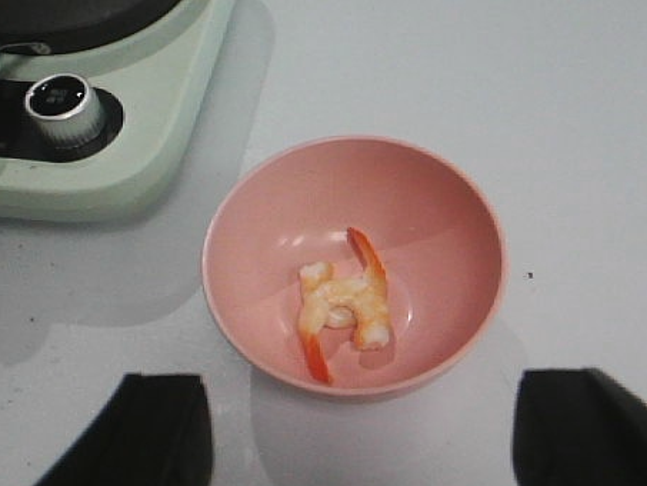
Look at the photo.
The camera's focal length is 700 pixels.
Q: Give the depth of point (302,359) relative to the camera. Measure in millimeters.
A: 334
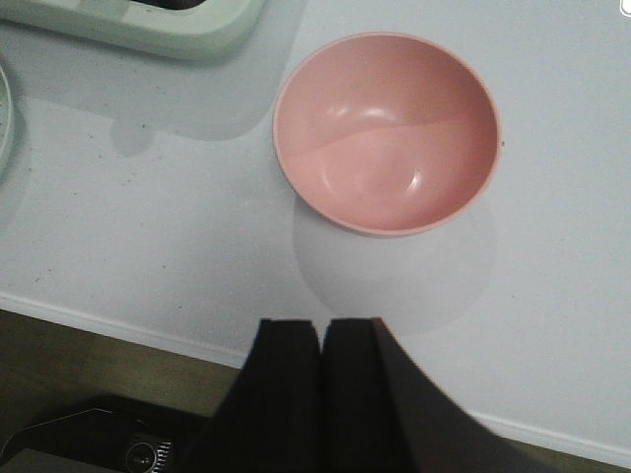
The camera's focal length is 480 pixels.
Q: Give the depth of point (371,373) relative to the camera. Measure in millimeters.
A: 98
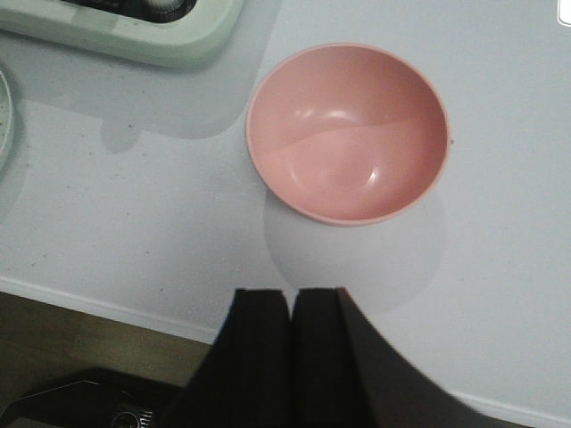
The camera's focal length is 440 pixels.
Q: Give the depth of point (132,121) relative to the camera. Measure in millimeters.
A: 359
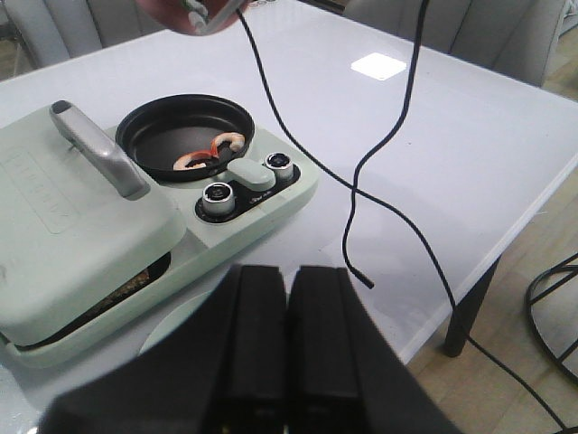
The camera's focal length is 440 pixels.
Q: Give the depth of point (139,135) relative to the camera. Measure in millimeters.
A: 575
